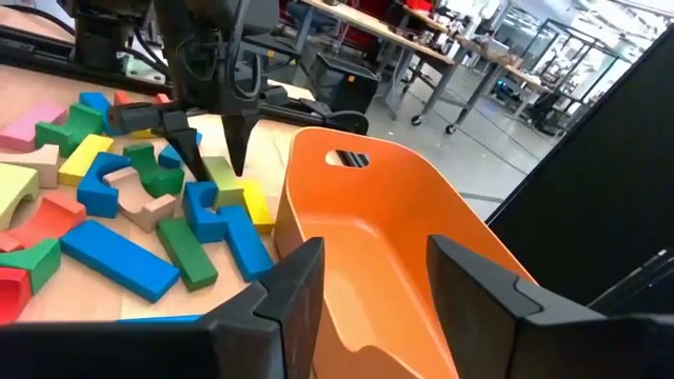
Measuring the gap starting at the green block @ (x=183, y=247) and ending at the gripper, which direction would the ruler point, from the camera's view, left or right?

Right

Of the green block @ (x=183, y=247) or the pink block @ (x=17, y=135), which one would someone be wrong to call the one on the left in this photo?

The green block

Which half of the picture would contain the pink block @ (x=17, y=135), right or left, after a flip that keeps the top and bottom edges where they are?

Right

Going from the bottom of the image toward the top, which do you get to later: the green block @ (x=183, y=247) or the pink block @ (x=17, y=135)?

The pink block

